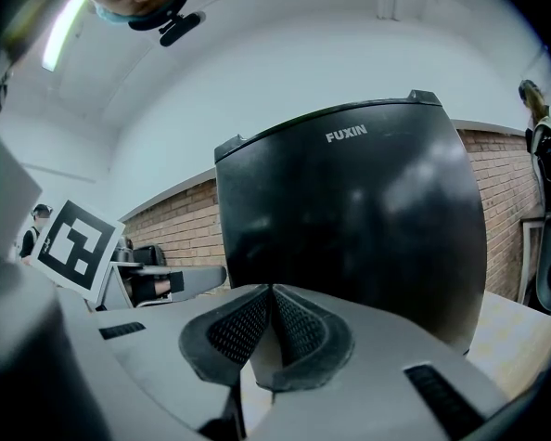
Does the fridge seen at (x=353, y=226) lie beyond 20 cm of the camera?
No
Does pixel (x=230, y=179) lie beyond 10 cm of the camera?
Yes
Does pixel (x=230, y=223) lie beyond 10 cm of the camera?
Yes
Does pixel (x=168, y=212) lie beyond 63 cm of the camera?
Yes
